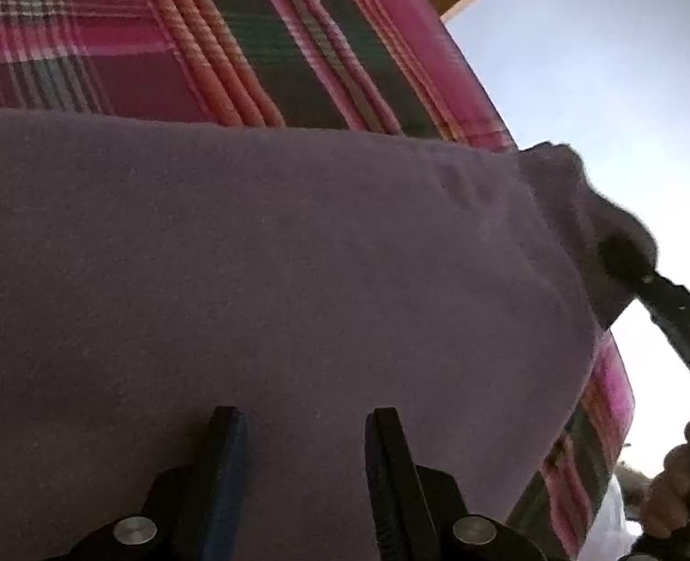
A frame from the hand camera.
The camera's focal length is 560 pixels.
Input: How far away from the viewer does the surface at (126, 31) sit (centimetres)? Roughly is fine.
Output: 16
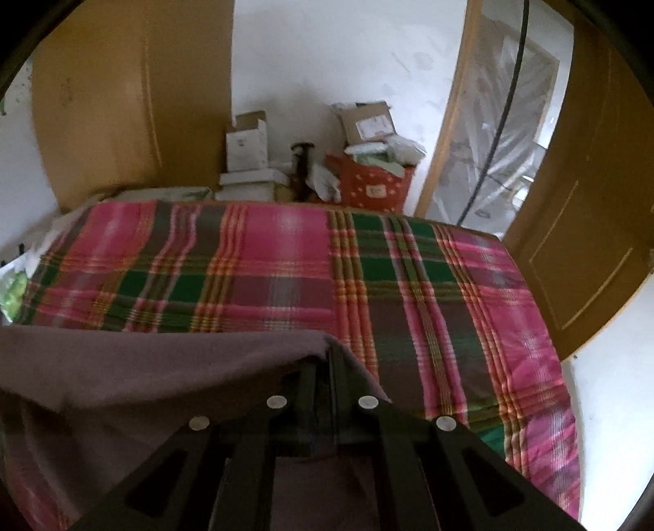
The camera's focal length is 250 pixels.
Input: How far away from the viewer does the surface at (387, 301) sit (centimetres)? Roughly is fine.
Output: 23
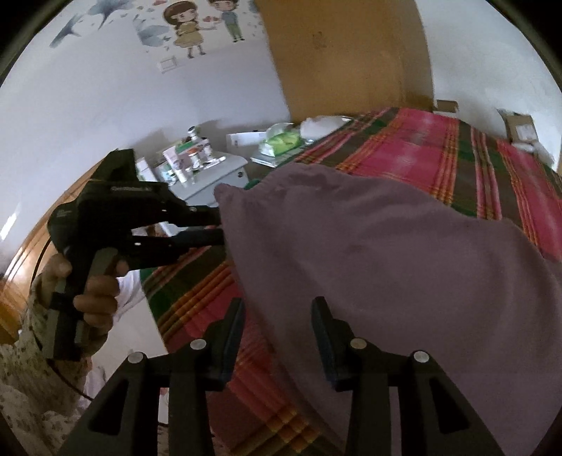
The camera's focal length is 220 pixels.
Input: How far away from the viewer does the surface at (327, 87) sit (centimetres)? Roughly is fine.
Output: 89
